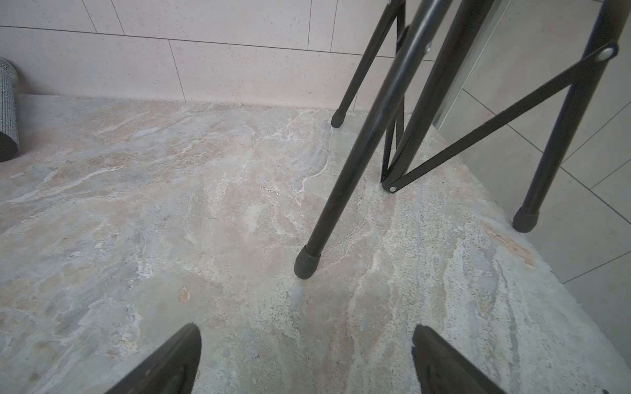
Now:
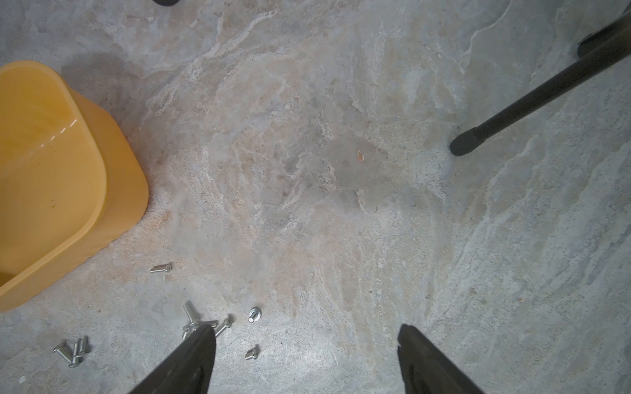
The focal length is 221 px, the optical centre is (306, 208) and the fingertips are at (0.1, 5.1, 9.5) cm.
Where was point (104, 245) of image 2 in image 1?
out of view
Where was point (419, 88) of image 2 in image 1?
[260, 218]
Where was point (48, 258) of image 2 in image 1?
out of view
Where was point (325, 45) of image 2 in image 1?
[166, 189]
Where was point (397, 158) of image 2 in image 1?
[234, 291]
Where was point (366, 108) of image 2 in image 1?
[201, 240]
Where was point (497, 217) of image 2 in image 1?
[370, 353]
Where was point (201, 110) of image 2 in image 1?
out of view
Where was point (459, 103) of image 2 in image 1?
[300, 228]
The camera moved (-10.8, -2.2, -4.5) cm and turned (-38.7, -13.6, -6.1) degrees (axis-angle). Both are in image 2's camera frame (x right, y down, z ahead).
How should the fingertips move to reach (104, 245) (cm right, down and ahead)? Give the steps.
In image 1: out of view, so can't triangulate
Depth by eye ≈ 23.2 cm
Right of the camera ≈ -21.2 cm
Down from the camera ≈ 3.6 cm
Offset = (right, down, depth) - fingertips = (-21.2, 3.6, 23.2) - (0.1, 5.1, 9.5) = (-21.3, -1.5, 13.7) cm
If I closed now, would that point be between the fingertips? no
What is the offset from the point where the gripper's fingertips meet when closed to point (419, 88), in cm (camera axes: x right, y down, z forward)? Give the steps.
In image 1: (260, 218)
Lens distortion: small
Without the rotation = (260, 218) rotated by (38.7, 13.6, 6.1) degrees = (319, 45)
Disparity in x = 319 - 419 = -100 px
Pixels from centre = 319 - 306 = 13 px
Depth = (focal length * move right - pixels from centre * move ahead) / disparity = (221 * (-10.8) - 13 * (-4.5)) / (-100) = (-2386.8 - (-58.5)) / (-100) = -2328.3 / (-100) = 23.3 cm
Right of the camera ≈ 12.0 cm
Down from the camera ≈ -11.8 cm
Offset = (right, down, depth) - fingertips = (12.0, -11.8, 23.3) - (0.1, 5.1, 9.5) = (11.9, -16.9, 13.8) cm
If I closed now, would that point be between the fingertips? no
